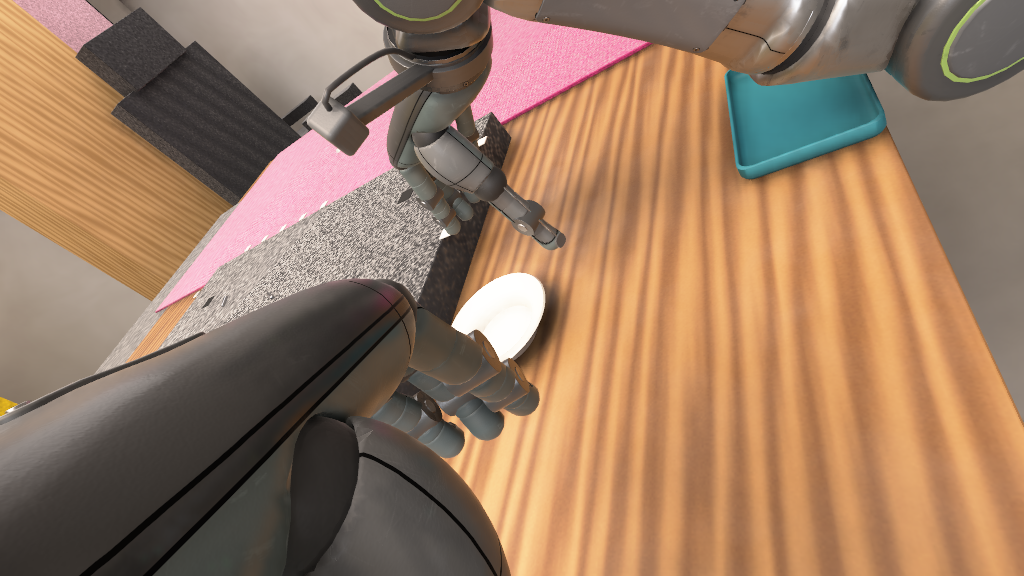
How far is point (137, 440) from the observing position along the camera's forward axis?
6.2 cm

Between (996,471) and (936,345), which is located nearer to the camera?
(996,471)

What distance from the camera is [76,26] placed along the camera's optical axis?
87.22 inches

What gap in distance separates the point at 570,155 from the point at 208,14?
10.816ft

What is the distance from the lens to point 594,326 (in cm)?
41.9

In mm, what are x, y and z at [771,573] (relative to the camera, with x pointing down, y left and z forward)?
(136, -124, 247)

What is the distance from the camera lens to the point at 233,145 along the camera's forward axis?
220.9 centimetres

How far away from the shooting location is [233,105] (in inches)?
89.02

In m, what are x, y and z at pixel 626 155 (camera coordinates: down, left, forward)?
(-0.140, -0.121, 0.547)

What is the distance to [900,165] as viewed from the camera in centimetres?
34.3

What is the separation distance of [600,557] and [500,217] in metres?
0.412

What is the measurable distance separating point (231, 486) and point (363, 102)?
0.240 meters

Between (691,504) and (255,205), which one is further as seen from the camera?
(255,205)

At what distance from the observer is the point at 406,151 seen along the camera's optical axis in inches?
15.19

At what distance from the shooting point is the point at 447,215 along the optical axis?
1.606 feet

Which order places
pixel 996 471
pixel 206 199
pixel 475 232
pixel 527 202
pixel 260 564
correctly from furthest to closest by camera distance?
pixel 206 199 → pixel 475 232 → pixel 527 202 → pixel 996 471 → pixel 260 564

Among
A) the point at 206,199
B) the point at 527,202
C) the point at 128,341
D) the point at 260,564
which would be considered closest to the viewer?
the point at 260,564

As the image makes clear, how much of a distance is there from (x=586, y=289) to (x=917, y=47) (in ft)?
0.879

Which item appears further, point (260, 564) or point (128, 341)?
point (128, 341)

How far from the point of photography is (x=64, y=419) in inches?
2.49

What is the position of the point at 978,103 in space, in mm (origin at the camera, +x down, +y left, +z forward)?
(-417, -1055, 1170)

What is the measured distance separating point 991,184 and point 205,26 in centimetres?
366.2
